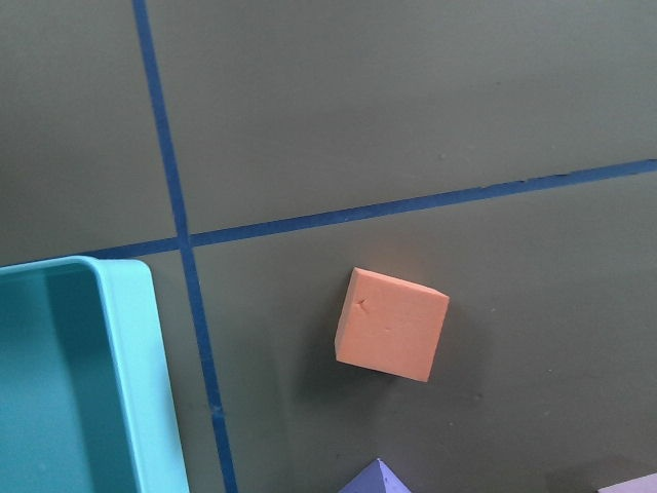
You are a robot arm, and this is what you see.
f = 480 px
* **the surface at (198, 172) depth value:** 36.6 cm
* **the surface at (90, 207) observed depth:** 36.5 cm
* **depth of the surface at (557, 443):** 38.5 cm
